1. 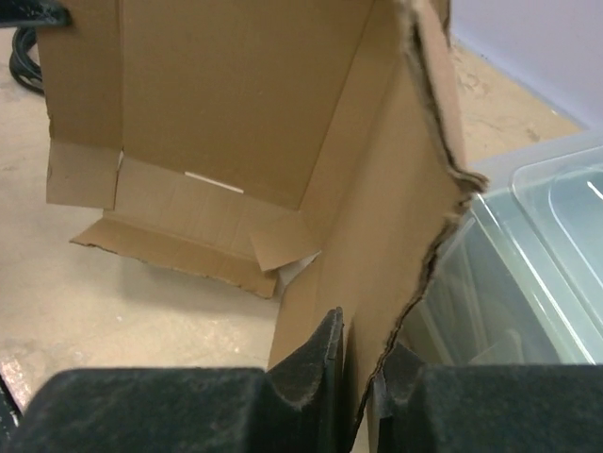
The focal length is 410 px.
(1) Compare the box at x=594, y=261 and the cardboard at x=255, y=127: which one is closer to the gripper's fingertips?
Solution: The box.
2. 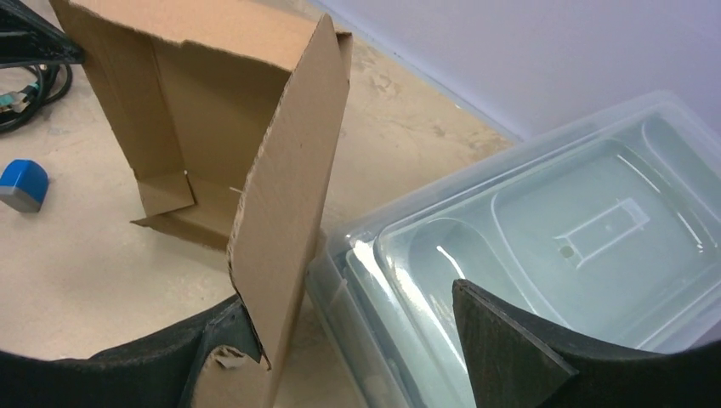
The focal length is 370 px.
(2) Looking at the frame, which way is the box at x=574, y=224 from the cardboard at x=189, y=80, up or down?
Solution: Down.
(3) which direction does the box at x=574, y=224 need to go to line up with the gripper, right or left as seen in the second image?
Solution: Left.
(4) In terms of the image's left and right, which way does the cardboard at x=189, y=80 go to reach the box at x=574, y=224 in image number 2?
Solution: Right.
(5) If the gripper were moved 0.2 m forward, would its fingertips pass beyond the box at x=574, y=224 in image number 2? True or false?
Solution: True.
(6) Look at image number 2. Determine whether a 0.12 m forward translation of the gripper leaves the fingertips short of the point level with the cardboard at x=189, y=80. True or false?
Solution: True.
